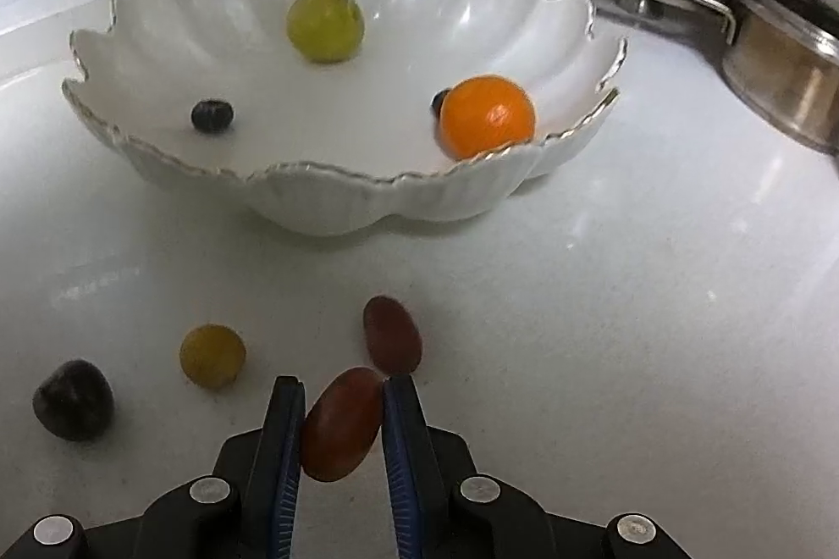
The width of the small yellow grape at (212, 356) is 0.023 meters.
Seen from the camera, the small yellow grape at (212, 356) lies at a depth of 0.169 meters.
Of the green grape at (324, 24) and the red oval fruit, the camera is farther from the green grape.
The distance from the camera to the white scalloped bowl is 0.156 meters.
